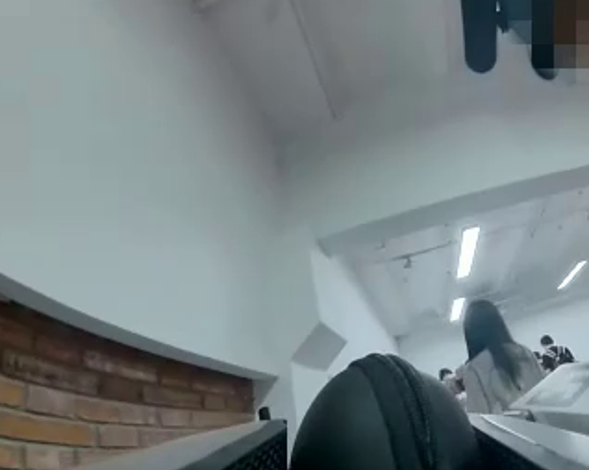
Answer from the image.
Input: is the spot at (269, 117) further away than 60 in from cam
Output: Yes.
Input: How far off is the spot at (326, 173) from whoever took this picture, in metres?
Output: 1.912 m.
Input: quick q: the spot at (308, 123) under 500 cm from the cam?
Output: Yes.
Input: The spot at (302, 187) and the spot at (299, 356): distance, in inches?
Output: 44.8 in.
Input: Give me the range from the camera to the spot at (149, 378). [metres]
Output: 0.742 m.
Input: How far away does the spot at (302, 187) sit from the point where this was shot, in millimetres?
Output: 1942 mm.
